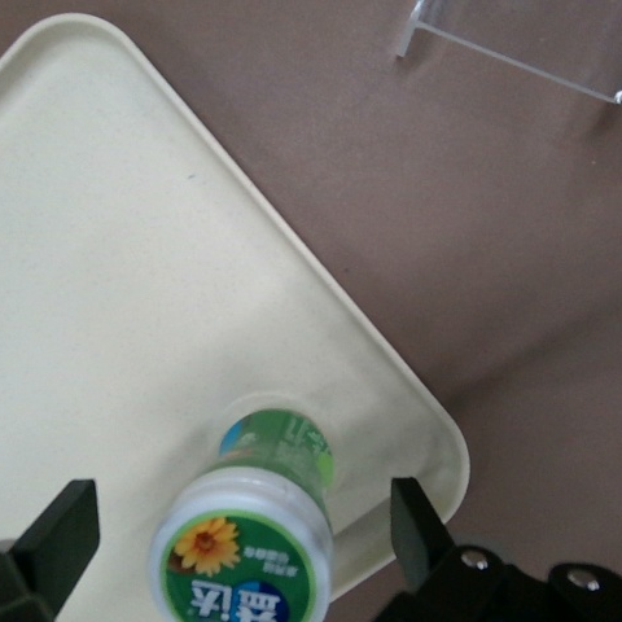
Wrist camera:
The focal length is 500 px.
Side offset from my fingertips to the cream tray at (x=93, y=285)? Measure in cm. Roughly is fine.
7 centimetres to the left

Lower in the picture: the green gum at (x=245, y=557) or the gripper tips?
the green gum at (x=245, y=557)

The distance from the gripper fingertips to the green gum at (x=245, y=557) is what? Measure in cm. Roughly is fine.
2 centimetres

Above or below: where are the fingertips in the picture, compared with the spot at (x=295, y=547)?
above

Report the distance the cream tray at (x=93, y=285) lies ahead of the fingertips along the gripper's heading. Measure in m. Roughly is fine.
0.08 metres

